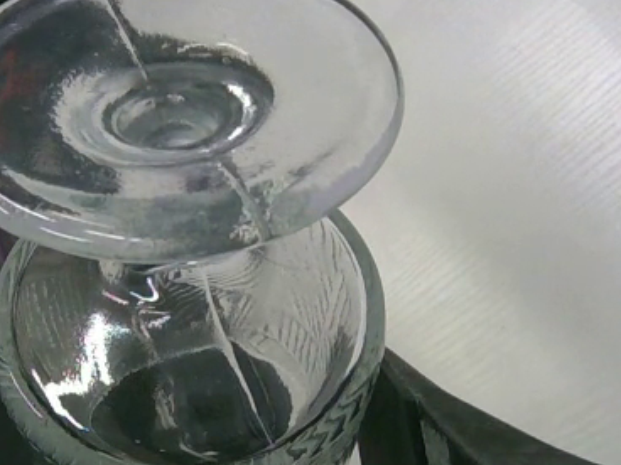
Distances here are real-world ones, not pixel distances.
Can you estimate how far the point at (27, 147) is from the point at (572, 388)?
10.9 in
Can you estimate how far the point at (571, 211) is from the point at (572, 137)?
1.4 in
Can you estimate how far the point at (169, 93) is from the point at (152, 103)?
0.1 in
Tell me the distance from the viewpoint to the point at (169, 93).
3.2 in
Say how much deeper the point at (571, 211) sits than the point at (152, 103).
9.2 in
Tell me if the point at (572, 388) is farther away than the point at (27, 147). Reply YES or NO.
YES
